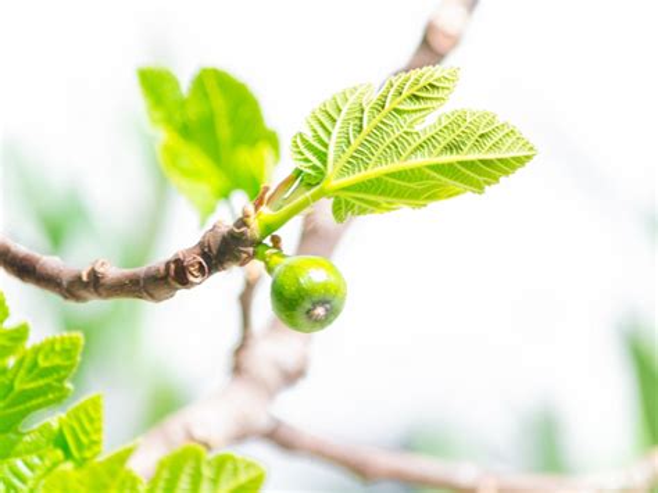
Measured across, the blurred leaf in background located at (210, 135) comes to 3 cm.
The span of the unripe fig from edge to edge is 2 cm.
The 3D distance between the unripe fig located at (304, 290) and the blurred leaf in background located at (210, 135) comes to 12 cm.
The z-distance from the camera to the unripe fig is 31 cm.
